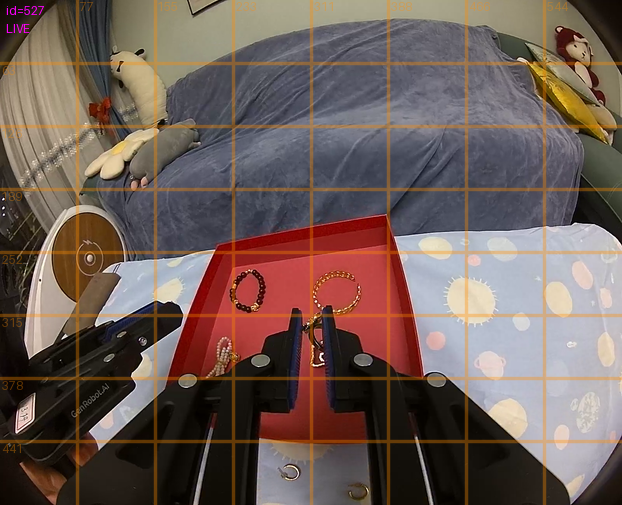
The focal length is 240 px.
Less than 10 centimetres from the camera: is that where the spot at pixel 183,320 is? no
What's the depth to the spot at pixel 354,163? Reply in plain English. The spot at pixel 354,163 sits about 66 centimetres away.
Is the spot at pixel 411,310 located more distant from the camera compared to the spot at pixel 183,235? no
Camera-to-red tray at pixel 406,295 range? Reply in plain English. About 20 centimetres.
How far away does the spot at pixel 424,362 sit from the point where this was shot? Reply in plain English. I'd estimate 19 centimetres.
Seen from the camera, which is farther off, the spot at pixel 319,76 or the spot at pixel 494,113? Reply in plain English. The spot at pixel 319,76, I'd say.
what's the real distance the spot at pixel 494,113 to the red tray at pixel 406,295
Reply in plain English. That's roughly 90 centimetres.
